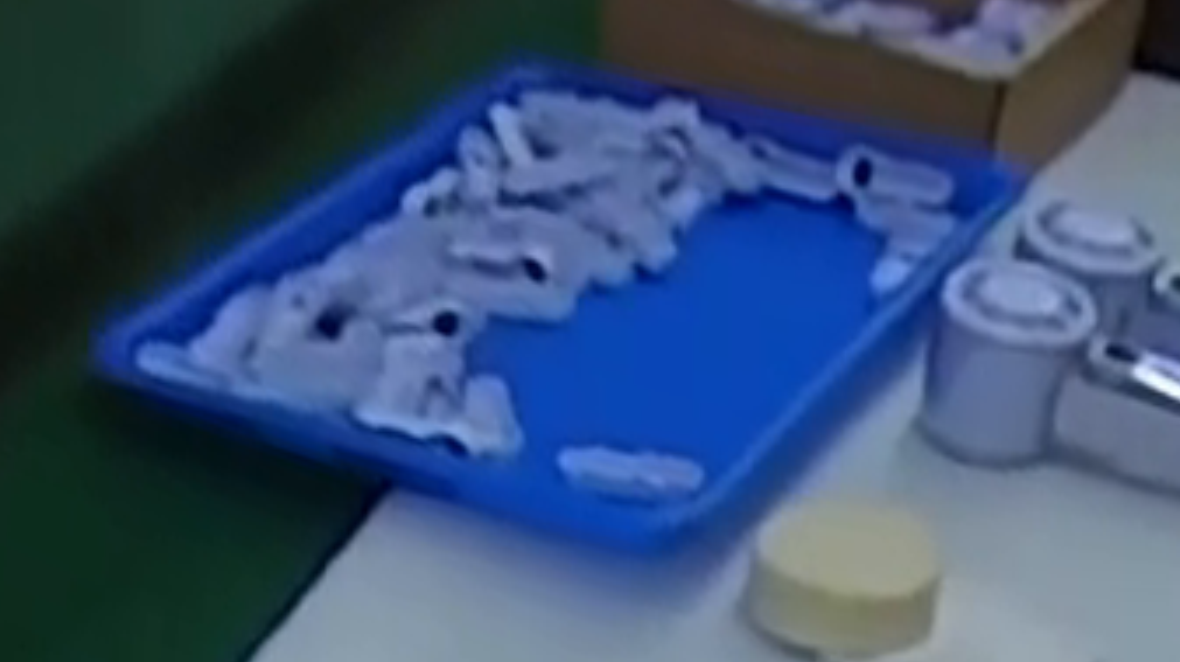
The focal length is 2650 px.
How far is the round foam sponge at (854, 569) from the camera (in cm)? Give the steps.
Edge pixels: (745, 576), (944, 576)
True size ≈ 6.6 cm
Size in the image = 944 - 745 = 199 px
Depth = focal length * true size / size in the image = 2650 * 6.6 / 199 = 87.9 cm
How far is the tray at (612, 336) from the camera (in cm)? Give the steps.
Edge pixels: (93, 354), (1018, 177)
True size ≈ 36.9 cm
Size in the image = sqrt((1018 - 93)^2 + (354 - 177)^2) = 942 px
Depth = focal length * true size / size in the image = 2650 * 36.9 / 942 = 103.8 cm
